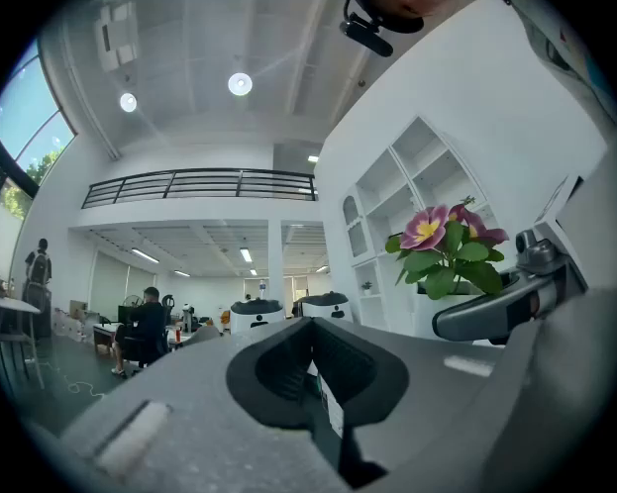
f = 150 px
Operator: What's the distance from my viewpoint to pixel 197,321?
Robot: It's about 4.85 m away.
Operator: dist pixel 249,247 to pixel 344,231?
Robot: My estimate is 3.07 m.
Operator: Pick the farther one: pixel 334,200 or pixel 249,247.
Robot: The more distant is pixel 249,247.
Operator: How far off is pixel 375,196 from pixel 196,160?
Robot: I get 3.80 m.
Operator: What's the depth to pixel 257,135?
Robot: Looks like 3.17 m.
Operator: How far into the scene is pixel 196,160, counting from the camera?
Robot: Roughly 2.67 m.
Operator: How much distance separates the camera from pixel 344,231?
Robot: Estimated at 1.29 m.
